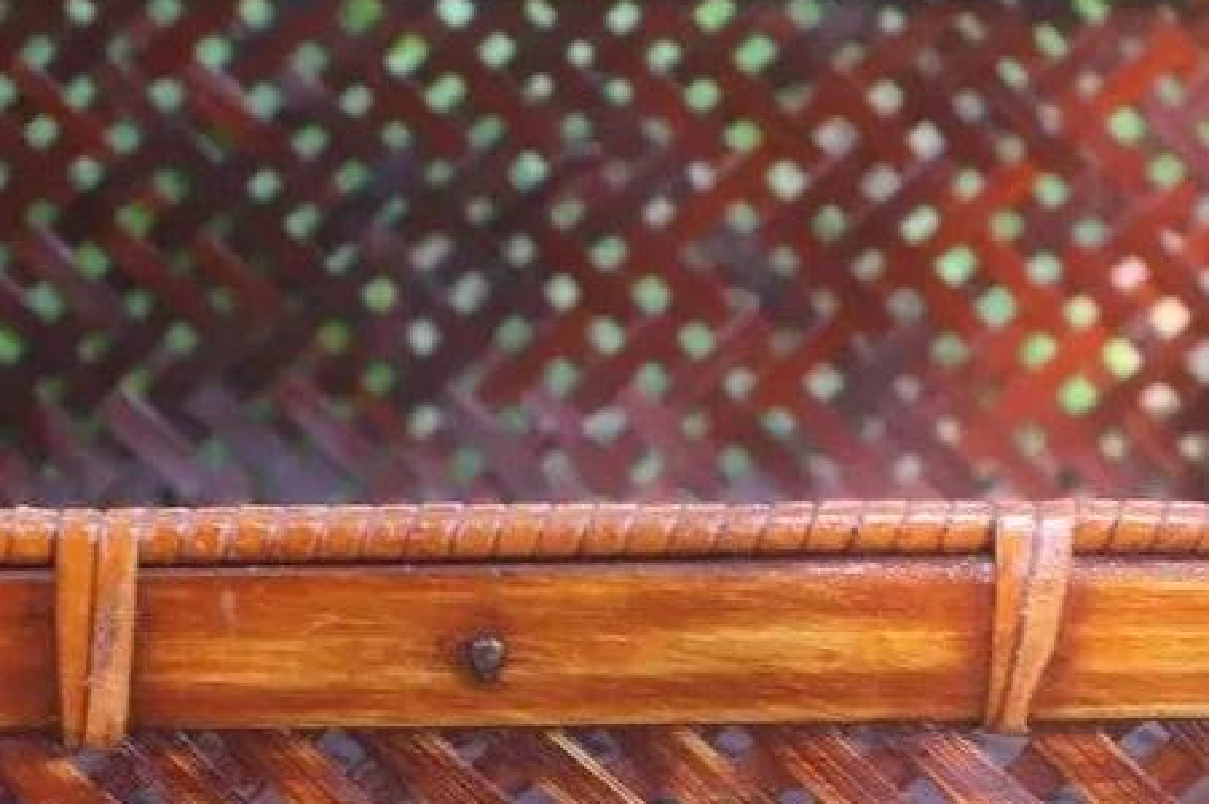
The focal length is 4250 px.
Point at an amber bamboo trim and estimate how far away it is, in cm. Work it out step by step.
Location: (1028, 607)
Edges: (1006, 730), (1044, 507)
Apparent size = √((1044 - 1006)² + (730 - 507)²) = 226 px
Physical size ≈ 2.0 cm
Depth = focal length · physical size / apparent size = 4250 · 2.0 / 226 = 37.6 cm
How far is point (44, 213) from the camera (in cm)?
56.7
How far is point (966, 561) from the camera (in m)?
0.38
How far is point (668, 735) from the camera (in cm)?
38.5
